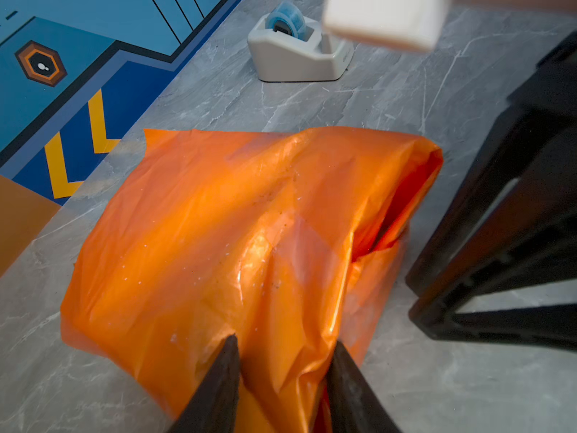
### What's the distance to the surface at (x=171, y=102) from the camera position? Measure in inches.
14.8in or so.

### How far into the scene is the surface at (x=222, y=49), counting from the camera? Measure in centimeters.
Depth: 40.1cm.

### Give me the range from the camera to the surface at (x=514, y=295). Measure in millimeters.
About 139mm.

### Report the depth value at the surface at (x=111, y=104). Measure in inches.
The depth is 14.8in.

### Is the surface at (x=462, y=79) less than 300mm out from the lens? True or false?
true

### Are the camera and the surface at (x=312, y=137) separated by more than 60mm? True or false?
true

